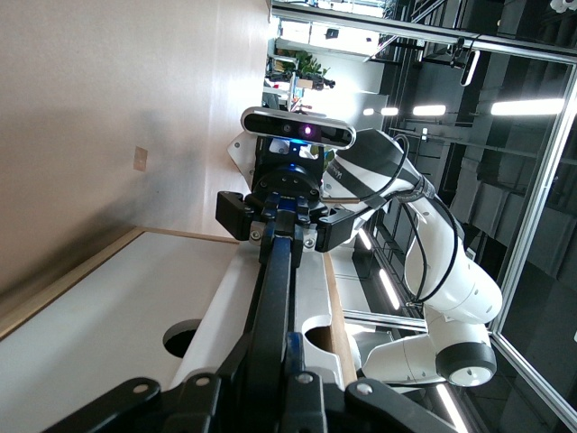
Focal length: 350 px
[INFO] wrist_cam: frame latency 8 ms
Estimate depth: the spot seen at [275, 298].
about 6.6 inches
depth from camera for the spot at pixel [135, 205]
about 14.3 inches
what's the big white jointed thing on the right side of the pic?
a robot arm
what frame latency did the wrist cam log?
8 ms
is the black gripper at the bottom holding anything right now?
no, nothing visible
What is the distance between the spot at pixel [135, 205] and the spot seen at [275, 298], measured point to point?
about 10.1 inches
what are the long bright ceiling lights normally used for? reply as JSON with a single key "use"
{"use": "lighting the room"}
